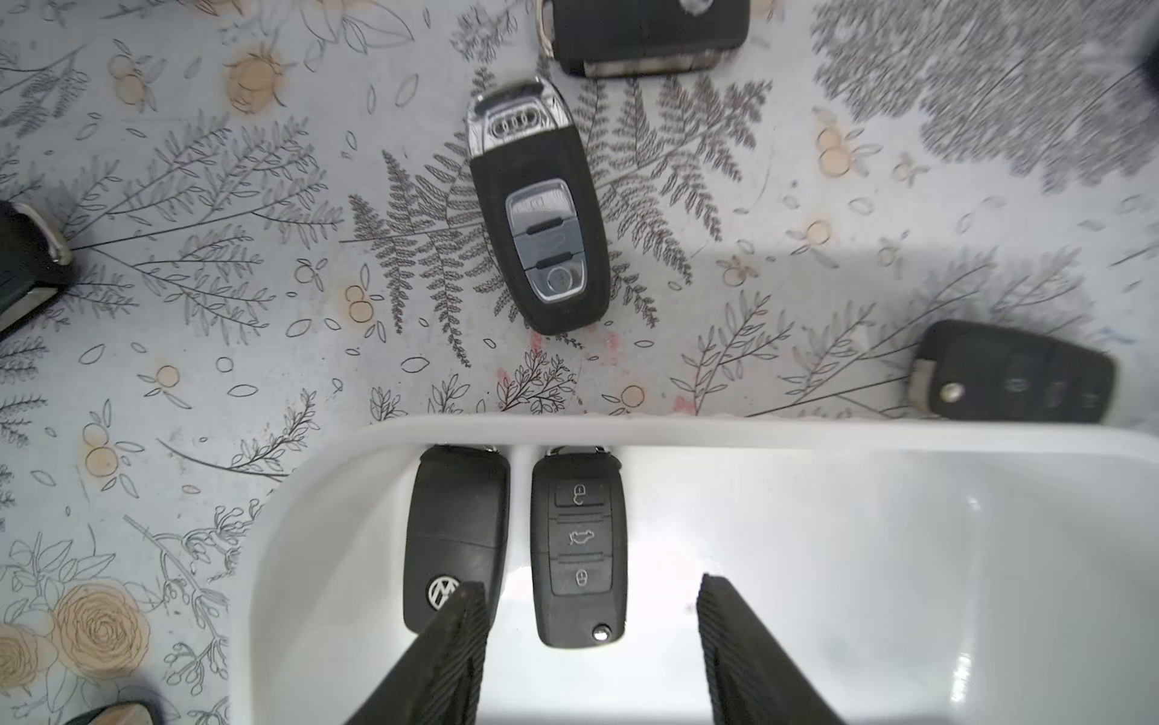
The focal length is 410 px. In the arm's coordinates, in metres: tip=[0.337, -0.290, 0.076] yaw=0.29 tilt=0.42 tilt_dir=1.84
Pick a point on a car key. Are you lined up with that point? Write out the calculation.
Car key: at (578, 540)
Where the gripper would land: (585, 516)
Gap right in the picture ≈ -0.002 m
Gap up in the picture ≈ -0.007 m
Picture right, in the arm's axes = (cos(yaw), sin(yaw)) = (cos(0.29), sin(0.29)) = (0.958, 0.286)
Picture up, in the arm's axes = (-sin(yaw), cos(yaw)) = (-0.286, 0.958)
Move = gap right * picture right + gap up * picture up = -0.002 * (0.958, 0.286) + (-0.007) * (-0.286, 0.958) = (0.000, -0.007) m
Goal = tip + move = (0.337, -0.290) + (0.000, -0.007) = (0.337, -0.297) m
Length of the move = sqrt(0.000^2 + (-0.007)^2) = 0.007 m
Lined up (within 0.02 m)? 0.007 < 0.02, so yes
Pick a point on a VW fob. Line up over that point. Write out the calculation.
VW fob: at (454, 534)
Where the gripper would land: (585, 516)
Gap right in the picture ≈ -0.044 m
Gap up in the picture ≈ -0.006 m
Picture right, in the arm's axes = (cos(yaw), sin(yaw)) = (cos(0.29), sin(0.29)) = (0.958, 0.286)
Picture up, in the arm's axes = (-sin(yaw), cos(yaw)) = (-0.286, 0.958)
Move = gap right * picture right + gap up * picture up = -0.044 * (0.958, 0.286) + (-0.006) * (-0.286, 0.958) = (-0.040, -0.018) m
Goal = tip + move = (0.337, -0.290) + (-0.040, -0.018) = (0.297, -0.308) m
Length of the move = sqrt((-0.040)^2 + (-0.018)^2) = 0.044 m
Lined up before the move (within 0.02 m)? 0.044 >= 0.02, so no
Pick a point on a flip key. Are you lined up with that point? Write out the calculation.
Flip key: at (645, 31)
Where the gripper would land: (585, 516)
Gap right in the picture ≈ 0.019 m
Gap up in the picture ≈ 0.149 m
Picture right, in the arm's axes = (cos(yaw), sin(yaw)) = (cos(0.29), sin(0.29)) = (0.958, 0.286)
Picture up, in the arm's axes = (-sin(yaw), cos(yaw)) = (-0.286, 0.958)
Move = gap right * picture right + gap up * picture up = 0.019 * (0.958, 0.286) + 0.149 * (-0.286, 0.958) = (-0.024, 0.148) m
Goal = tip + move = (0.337, -0.290) + (-0.024, 0.148) = (0.313, -0.142) m
Length of the move = sqrt((-0.024)^2 + 0.148^2) = 0.150 m
Lined up (within 0.02 m)? 0.150 >= 0.02, so no
